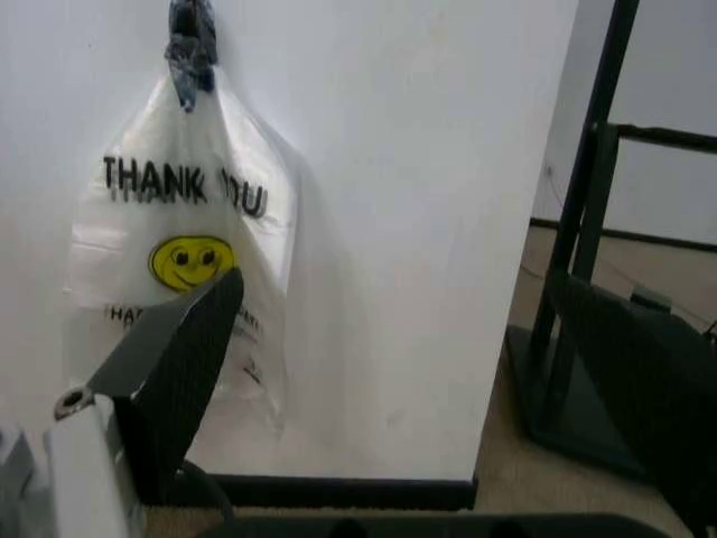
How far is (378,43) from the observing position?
1.562 ft

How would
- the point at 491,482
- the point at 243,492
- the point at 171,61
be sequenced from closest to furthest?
the point at 171,61 → the point at 243,492 → the point at 491,482

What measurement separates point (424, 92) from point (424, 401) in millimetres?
371

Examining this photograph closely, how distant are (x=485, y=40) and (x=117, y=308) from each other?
55.8 cm

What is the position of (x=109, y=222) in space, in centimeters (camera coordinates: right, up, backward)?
(-31.0, 4.4, -45.6)

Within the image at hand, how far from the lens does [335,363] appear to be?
578 millimetres

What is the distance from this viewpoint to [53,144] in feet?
1.527

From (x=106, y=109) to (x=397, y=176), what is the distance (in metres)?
0.386

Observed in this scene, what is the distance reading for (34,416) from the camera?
1.786 ft

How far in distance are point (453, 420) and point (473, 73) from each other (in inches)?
16.66

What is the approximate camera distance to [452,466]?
65.7cm

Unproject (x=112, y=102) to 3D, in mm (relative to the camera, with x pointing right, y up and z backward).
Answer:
(-309, 159, -460)

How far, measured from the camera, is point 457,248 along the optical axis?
0.559 m

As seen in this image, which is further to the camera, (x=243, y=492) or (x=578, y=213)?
(x=578, y=213)

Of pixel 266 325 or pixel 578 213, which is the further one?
pixel 578 213

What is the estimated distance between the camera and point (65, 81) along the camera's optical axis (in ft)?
1.477

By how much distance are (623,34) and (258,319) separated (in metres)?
0.847

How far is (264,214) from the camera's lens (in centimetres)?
45.1

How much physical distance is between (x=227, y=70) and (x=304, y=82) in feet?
0.317

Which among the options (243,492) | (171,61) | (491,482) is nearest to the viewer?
(171,61)

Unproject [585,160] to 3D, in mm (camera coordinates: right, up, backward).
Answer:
(499, 176, -778)

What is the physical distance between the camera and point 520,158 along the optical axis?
53.7 centimetres

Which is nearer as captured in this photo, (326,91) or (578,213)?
(326,91)
